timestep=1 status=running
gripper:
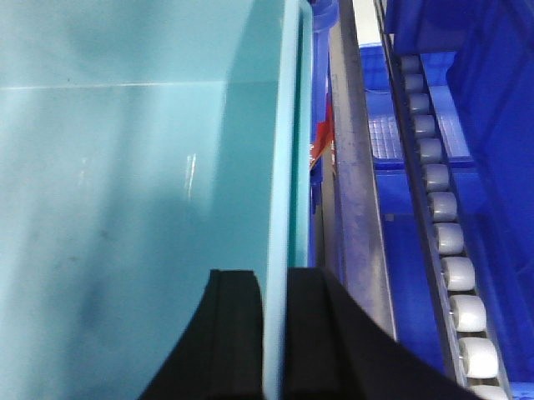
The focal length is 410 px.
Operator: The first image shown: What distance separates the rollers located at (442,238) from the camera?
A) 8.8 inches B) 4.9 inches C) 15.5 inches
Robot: C)
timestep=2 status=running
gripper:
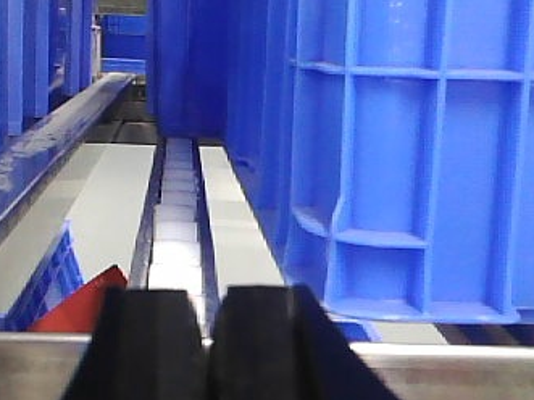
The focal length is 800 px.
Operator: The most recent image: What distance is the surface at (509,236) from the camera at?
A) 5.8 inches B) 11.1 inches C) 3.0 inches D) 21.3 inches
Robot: B)
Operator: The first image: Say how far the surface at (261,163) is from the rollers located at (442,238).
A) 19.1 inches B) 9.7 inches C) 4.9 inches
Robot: B)
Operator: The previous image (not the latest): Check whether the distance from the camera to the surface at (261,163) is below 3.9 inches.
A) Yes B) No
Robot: B)
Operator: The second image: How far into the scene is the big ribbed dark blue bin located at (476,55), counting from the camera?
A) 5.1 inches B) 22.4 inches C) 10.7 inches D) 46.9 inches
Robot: C)
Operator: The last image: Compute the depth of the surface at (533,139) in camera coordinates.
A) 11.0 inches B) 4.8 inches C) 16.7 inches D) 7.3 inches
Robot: A)
